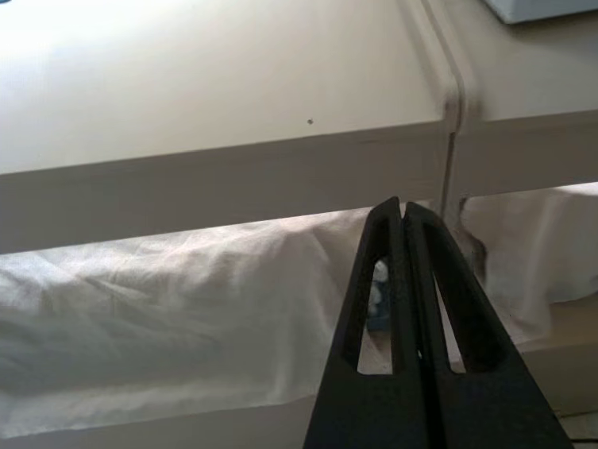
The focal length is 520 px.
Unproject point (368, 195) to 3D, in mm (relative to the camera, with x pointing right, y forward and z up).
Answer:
(65, 474, 27)

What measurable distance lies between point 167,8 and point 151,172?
9.32 inches

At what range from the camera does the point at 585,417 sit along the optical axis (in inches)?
41.62

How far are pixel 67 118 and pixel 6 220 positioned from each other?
0.101m

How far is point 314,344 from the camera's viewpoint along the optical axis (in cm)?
75.9

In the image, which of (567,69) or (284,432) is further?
(284,432)

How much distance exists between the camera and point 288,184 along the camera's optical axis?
0.453 meters

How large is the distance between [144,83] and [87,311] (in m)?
0.409

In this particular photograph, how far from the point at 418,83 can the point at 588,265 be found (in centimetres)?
48.5

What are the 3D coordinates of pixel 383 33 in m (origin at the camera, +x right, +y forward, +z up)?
(0.084, 0.498, 0.185)

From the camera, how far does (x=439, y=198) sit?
1.594ft

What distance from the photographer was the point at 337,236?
71.5cm

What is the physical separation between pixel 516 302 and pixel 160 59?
0.613 metres

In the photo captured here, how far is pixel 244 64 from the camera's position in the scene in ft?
1.601

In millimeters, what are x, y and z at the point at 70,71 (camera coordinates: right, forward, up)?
(-211, 513, 143)

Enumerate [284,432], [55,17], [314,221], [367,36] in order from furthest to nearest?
[284,432] > [314,221] > [55,17] > [367,36]

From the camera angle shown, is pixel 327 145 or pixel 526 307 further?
pixel 526 307

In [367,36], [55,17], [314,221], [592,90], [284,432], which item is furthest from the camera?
[284,432]

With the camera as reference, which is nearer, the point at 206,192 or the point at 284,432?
the point at 206,192

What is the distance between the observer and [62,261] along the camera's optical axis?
0.769 m

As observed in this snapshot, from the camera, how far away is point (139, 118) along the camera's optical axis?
0.452m

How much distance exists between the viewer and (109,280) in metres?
0.756

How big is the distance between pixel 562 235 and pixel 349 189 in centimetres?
41.1
